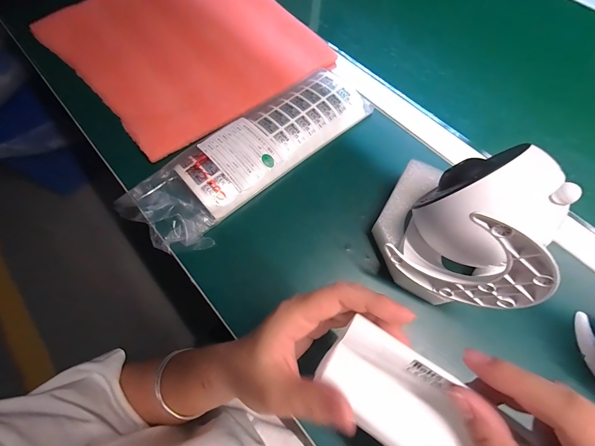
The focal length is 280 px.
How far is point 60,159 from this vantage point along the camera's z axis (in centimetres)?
107.2

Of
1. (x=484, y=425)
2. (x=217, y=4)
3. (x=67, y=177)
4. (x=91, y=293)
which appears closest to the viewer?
(x=484, y=425)

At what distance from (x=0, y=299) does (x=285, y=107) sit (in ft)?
5.851

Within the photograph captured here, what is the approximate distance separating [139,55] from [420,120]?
1.546 ft

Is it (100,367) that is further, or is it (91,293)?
(91,293)

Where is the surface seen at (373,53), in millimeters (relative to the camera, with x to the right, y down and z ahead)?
(129, -289, 478)

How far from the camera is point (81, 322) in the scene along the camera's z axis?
1627mm

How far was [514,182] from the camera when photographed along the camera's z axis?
0.214m

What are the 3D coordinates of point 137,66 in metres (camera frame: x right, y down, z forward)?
(-0.269, -0.264, 0.474)

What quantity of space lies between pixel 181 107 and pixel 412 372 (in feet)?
1.633

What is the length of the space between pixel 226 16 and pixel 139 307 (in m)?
1.754

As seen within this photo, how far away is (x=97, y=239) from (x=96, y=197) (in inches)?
12.01

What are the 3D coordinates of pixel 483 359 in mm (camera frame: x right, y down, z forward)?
(92, 68, 140)

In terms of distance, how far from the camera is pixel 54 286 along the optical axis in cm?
148.4

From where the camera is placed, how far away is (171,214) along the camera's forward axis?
0.332 m

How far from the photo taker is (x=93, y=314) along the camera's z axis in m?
1.648

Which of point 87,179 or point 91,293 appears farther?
point 91,293

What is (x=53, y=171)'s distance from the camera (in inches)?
43.31

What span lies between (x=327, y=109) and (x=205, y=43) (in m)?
0.281

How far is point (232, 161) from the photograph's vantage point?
1.163 feet

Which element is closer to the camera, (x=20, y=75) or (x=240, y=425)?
(x=240, y=425)

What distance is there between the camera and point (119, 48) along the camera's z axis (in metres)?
0.474

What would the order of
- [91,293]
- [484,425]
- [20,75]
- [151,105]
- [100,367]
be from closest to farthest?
1. [484,425]
2. [100,367]
3. [151,105]
4. [20,75]
5. [91,293]
